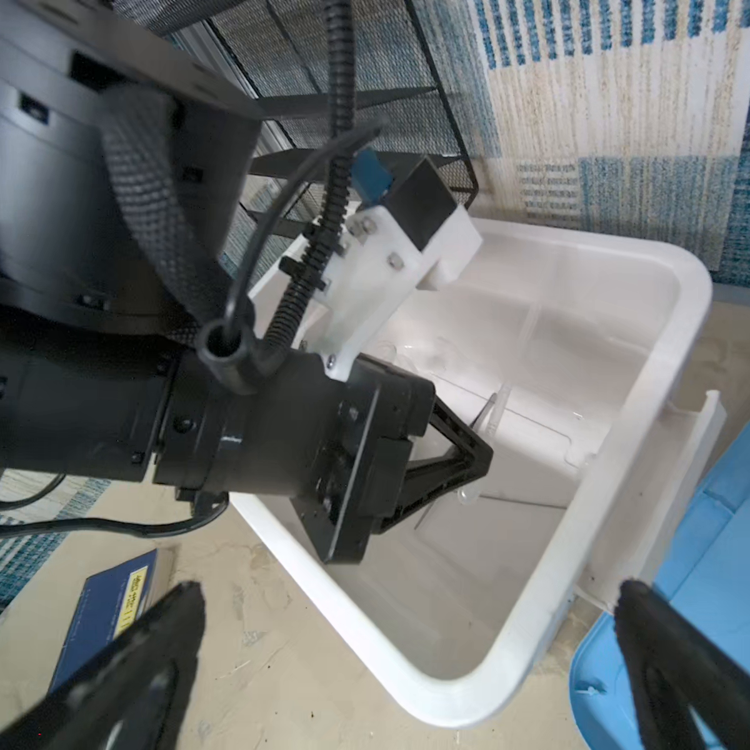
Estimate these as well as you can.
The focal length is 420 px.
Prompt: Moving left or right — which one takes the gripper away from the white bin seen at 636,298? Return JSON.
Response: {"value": "left"}

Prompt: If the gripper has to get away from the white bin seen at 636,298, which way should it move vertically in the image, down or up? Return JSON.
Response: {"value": "down"}

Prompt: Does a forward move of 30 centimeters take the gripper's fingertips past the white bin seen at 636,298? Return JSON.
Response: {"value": true}

